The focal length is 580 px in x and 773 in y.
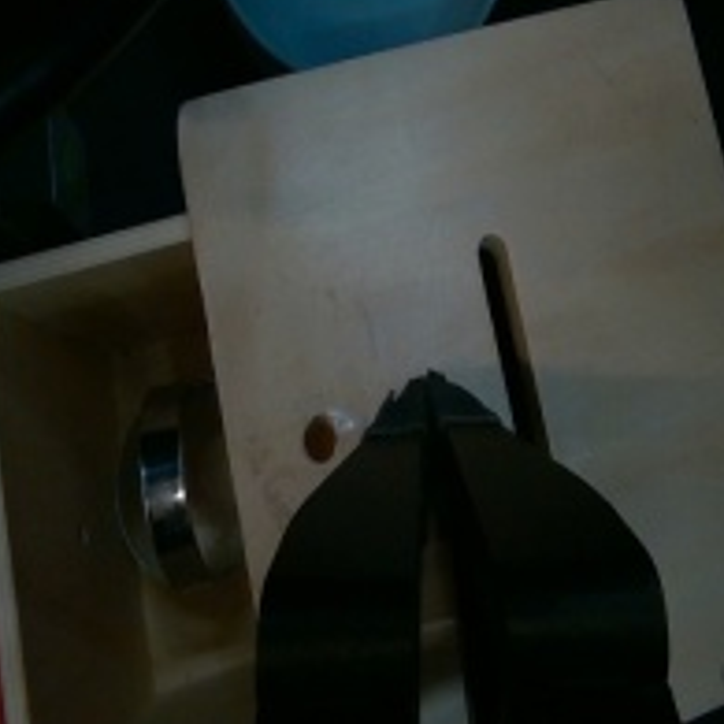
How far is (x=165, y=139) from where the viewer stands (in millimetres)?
244

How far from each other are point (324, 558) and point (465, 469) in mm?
31

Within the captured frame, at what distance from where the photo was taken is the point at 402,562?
77 millimetres

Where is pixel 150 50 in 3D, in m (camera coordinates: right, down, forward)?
(-0.088, -0.098, 0.246)

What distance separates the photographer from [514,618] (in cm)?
7.0

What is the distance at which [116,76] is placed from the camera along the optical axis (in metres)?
0.244

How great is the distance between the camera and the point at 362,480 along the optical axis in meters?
0.099

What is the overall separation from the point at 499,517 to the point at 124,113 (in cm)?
21.8

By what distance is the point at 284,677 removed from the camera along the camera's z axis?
71 mm

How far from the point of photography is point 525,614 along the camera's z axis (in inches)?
2.75

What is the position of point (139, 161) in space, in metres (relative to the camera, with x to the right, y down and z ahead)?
(-0.091, -0.062, 0.242)

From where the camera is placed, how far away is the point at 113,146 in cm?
24.1

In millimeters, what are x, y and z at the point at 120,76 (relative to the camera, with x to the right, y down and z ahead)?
(-100, -89, 244)

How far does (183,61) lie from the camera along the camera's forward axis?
247 mm
